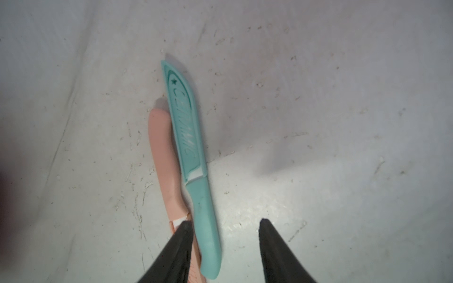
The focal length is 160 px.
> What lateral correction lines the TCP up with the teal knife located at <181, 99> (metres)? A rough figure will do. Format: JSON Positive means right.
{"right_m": -0.03}
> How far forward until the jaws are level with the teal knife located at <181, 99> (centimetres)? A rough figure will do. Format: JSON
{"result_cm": 5}
